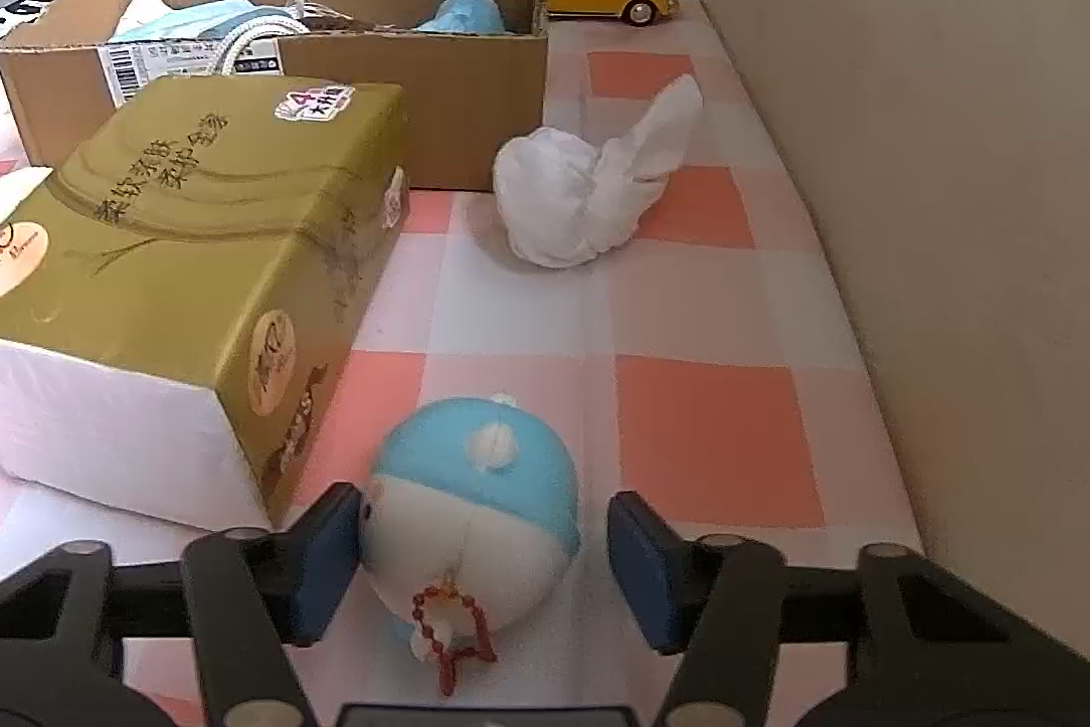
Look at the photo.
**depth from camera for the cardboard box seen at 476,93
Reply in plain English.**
The depth is 0.252m.

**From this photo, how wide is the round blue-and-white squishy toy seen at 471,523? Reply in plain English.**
roughly 0.043m

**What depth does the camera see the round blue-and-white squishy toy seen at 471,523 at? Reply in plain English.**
It's about 0.120m away.

